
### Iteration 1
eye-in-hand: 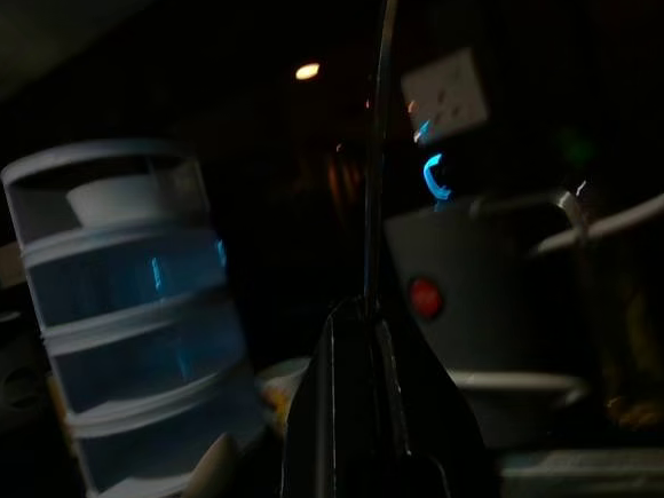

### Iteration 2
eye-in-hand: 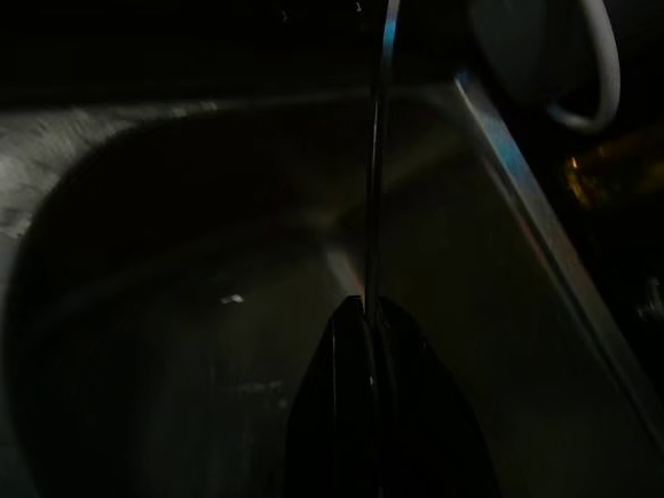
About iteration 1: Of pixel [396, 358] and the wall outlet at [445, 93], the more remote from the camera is the wall outlet at [445, 93].
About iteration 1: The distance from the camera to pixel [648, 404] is 39 centimetres.
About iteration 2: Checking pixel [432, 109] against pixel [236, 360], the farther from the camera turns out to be pixel [236, 360].
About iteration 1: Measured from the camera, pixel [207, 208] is 61 centimetres away.
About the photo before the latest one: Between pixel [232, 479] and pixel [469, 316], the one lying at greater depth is pixel [232, 479].
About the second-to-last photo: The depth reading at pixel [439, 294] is 40 centimetres.
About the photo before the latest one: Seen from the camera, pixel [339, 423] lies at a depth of 7 centimetres.
